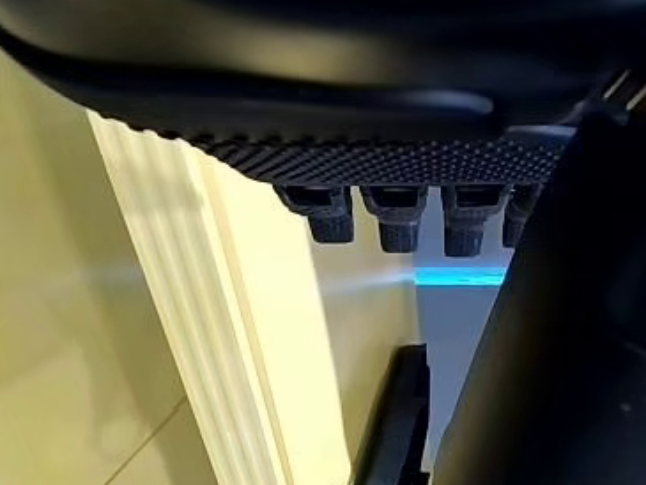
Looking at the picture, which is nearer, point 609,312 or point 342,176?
point 609,312

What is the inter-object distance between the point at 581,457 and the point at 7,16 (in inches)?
3.11

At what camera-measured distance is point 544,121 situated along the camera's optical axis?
61 millimetres

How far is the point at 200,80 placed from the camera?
6.6 centimetres

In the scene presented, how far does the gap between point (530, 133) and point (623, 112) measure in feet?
0.040

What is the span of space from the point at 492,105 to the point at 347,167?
31 millimetres

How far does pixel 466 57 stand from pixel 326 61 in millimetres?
14

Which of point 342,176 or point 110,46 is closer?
point 110,46

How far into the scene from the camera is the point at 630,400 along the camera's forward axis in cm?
5.4

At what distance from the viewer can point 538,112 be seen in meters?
0.059

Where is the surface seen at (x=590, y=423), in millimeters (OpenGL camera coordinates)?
(31, -21, -57)

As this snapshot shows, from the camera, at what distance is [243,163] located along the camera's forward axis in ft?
0.287

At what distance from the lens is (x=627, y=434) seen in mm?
55

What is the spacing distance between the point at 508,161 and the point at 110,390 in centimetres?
77.6

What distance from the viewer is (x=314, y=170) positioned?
0.295 feet

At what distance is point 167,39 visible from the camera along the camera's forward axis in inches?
2.38

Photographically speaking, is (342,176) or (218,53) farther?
(342,176)

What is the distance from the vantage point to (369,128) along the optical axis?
6.8cm

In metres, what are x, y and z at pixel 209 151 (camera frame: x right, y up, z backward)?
(-0.015, 0.013, -0.083)

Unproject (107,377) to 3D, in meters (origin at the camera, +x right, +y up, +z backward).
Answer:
(-0.270, -0.177, -0.755)
